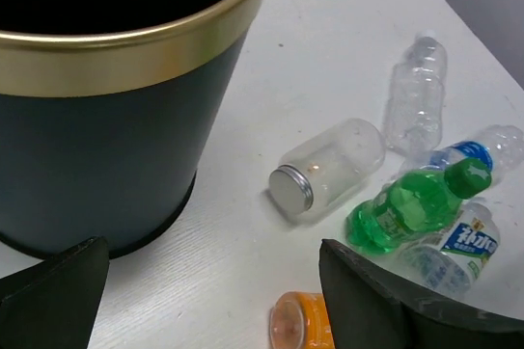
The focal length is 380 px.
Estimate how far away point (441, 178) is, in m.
0.328
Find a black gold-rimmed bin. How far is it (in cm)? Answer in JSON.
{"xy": [68, 129], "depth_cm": 16.9}
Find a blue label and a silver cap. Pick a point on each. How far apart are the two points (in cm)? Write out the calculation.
Blue label: pixel (471, 148), depth ~ 46.0 cm
Silver cap: pixel (289, 186), depth ~ 38.8 cm
Difference in the image plane ~ 24.2 cm
Depth difference = 46.0 - 38.8 = 7.2 cm
Total distance = sqrt(difference in the image plane**2 + depth difference**2) = sqrt(24.2**2 + 7.2**2) = 25.2 cm
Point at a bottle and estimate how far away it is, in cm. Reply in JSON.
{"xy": [422, 201], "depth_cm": 33.8}
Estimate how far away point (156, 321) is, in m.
0.350
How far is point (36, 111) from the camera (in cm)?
15.3
